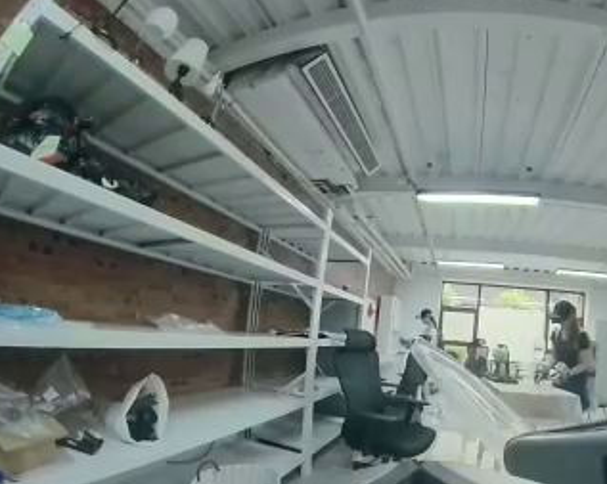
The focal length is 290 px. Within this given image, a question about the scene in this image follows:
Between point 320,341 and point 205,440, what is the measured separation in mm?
1188

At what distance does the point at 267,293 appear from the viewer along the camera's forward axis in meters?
2.652

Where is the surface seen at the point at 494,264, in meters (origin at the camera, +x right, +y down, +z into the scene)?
(3.301, 0.257, 4.356)

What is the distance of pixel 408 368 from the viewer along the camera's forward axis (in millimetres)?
2431

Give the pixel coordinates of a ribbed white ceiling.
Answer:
(567, 71)

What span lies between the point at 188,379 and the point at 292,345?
78.1 cm

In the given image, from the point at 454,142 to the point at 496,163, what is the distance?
0.523 m

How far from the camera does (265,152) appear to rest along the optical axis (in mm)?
2697

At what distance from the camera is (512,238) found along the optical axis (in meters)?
3.893

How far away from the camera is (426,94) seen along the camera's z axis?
2.087 m

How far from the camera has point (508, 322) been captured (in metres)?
4.223

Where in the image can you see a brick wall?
(10, 255)

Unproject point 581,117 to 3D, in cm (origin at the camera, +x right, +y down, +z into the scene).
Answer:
(196.2, -115.4, 157.7)

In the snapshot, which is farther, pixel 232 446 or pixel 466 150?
pixel 466 150

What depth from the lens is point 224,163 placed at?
1.580 m

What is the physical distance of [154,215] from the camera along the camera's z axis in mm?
1112

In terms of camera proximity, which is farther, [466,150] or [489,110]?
[466,150]

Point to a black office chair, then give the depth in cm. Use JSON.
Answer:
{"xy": [372, 368], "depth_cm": 201.2}

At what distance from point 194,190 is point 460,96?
1.963m

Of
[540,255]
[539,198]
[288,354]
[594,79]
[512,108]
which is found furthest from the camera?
[540,255]
